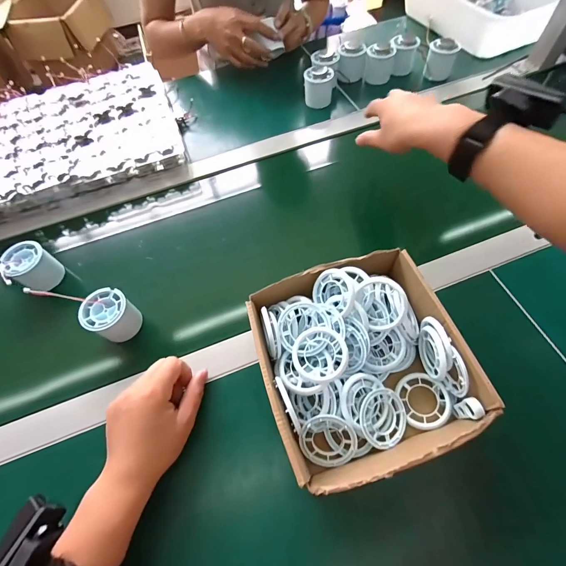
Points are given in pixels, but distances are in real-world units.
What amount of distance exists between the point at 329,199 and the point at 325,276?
2.610 feet

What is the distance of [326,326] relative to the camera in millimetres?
334

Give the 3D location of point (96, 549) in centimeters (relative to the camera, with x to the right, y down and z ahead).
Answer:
(-15.6, 22.3, 25.8)

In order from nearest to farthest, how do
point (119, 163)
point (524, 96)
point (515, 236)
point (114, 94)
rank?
point (524, 96) < point (515, 236) < point (119, 163) < point (114, 94)

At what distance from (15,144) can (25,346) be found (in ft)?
3.796

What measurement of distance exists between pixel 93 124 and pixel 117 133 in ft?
0.174

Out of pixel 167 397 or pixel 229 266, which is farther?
pixel 229 266

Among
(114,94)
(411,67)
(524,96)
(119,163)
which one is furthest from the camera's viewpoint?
(411,67)

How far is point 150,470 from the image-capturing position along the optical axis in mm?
292

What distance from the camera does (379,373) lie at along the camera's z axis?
346 millimetres

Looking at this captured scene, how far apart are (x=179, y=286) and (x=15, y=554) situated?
48.5 cm

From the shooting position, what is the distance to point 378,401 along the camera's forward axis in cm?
32.8

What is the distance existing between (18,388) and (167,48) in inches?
57.15

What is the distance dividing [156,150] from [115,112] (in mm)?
127

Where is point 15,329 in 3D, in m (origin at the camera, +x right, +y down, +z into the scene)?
(-1.122, 0.196, 1.293)

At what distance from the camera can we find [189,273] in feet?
2.288

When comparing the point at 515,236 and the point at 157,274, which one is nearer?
the point at 515,236

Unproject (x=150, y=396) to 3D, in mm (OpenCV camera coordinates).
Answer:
(-130, 112, 303)

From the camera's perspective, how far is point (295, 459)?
26.5 centimetres

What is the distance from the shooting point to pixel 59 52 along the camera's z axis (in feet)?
5.671

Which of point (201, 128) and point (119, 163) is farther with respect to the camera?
point (201, 128)

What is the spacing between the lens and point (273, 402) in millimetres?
288

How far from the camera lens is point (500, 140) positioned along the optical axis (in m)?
0.299
